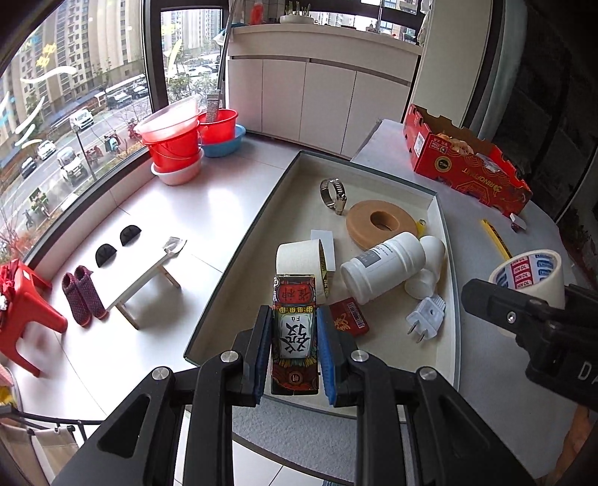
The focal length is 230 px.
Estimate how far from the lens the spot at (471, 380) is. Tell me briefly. 15.6 cm.
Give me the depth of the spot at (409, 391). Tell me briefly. Roughly 6.4 cm.
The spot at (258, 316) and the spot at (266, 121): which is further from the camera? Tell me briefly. Looks like the spot at (266, 121).
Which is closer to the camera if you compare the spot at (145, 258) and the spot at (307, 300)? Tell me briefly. Going with the spot at (307, 300).
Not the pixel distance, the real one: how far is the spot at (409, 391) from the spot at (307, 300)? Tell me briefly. approx 7.0 cm
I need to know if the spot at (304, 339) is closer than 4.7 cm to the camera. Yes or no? No.
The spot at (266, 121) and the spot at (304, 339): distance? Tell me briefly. roughly 156.5 cm
